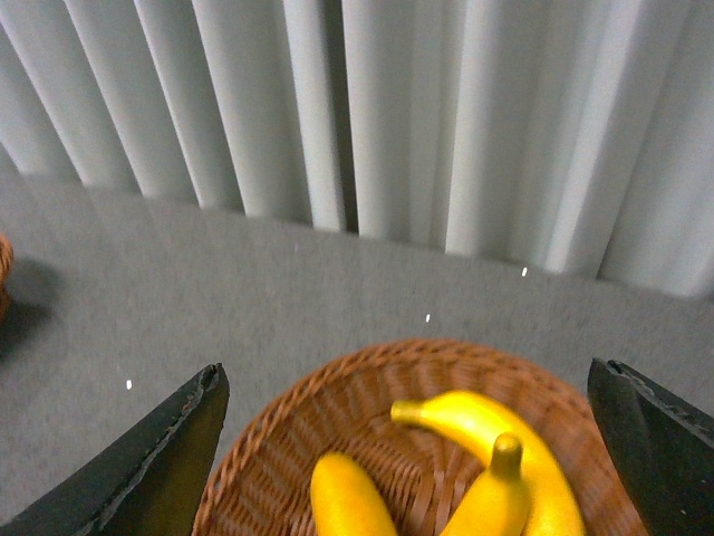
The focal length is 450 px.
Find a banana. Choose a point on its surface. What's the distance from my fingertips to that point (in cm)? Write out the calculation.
Where the fingertips would meet: at (392, 373), depth ≈ 10.0 cm
Banana: at (494, 507), depth ≈ 23.2 cm
Ahead = object depth − fingertip depth = 23.2 − 10.0 = 13.2 cm
Right of the fingertips ≈ 6.4 cm
Down from the fingertips ≈ 10.1 cm
Distance = √(ahead² + right² + down²) = √(13.2² + 6.4² + 10.1²) = 17.8 cm
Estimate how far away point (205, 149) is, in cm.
59.5
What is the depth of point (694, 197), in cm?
40.9
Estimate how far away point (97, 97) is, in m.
0.624
